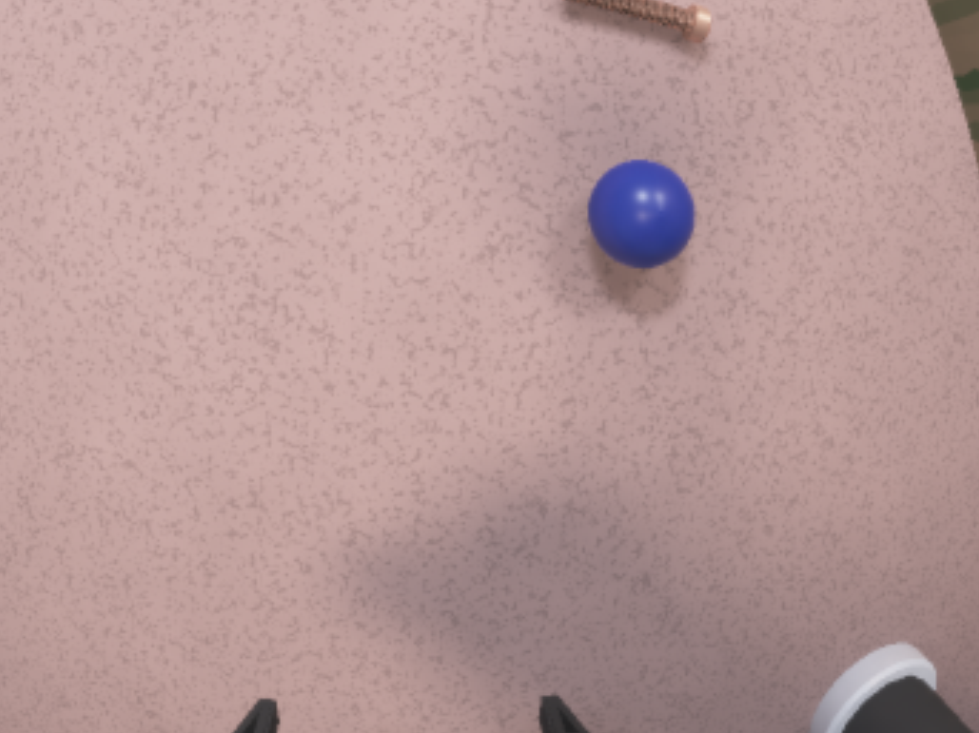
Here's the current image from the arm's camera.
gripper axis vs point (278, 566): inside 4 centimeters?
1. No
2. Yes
1. No
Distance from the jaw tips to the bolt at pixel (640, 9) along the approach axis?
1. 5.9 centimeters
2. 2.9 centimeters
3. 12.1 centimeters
3. 12.1 centimeters
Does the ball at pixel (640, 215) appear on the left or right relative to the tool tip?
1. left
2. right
2. right
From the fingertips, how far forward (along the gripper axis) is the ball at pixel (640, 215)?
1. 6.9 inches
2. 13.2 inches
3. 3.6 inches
3. 3.6 inches
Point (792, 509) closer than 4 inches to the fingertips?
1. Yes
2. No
2. No
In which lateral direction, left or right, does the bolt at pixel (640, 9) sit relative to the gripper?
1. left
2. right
2. right
